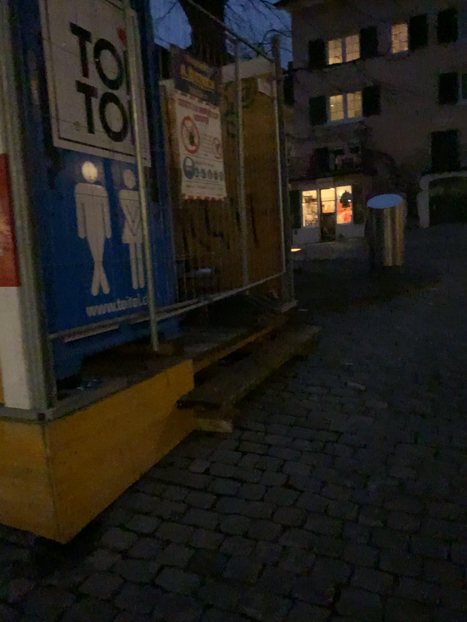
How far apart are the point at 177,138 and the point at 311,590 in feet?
7.87

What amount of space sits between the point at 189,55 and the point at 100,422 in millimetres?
2224

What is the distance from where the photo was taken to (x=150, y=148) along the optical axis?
114 inches

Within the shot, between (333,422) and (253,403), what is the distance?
50 cm

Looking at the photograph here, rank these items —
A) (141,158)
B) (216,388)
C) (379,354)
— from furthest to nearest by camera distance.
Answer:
(379,354), (216,388), (141,158)

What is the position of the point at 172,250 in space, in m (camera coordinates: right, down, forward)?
(-0.35, -0.32, 3.04)

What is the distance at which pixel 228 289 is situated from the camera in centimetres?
374

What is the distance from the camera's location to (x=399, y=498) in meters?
2.27

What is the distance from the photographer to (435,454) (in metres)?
2.61

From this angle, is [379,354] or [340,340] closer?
[379,354]

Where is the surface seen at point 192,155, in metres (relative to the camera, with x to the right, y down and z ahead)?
(-0.25, -0.91, 3.16)

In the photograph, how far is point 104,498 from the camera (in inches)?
90.0

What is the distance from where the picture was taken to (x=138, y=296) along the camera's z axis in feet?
9.23

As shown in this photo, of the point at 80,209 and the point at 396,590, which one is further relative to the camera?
the point at 80,209

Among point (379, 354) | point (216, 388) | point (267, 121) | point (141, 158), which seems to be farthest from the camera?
point (267, 121)

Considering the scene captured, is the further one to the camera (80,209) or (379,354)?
(379,354)

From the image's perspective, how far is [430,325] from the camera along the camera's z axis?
474 cm

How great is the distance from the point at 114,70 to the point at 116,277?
1.05m

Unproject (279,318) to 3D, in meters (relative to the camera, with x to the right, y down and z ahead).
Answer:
(0.40, 0.12, 4.37)

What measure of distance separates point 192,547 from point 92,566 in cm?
38

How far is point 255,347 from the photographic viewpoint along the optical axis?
12.7 ft

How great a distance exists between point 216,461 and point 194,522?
0.51 m

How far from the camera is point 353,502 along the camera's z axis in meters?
2.24
